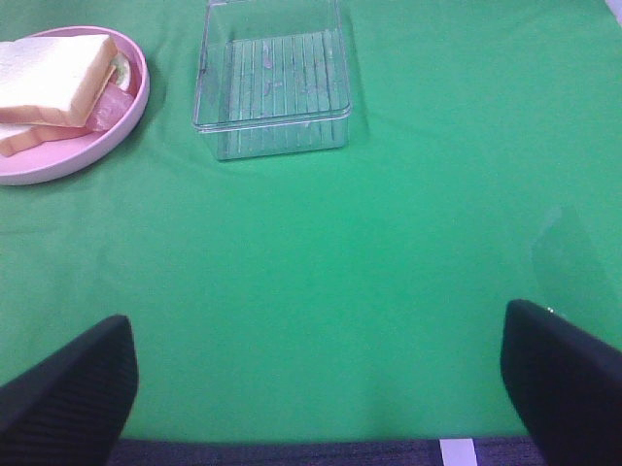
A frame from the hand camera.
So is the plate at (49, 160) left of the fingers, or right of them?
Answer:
left
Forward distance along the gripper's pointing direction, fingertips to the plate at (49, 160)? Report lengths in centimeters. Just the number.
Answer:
34.2
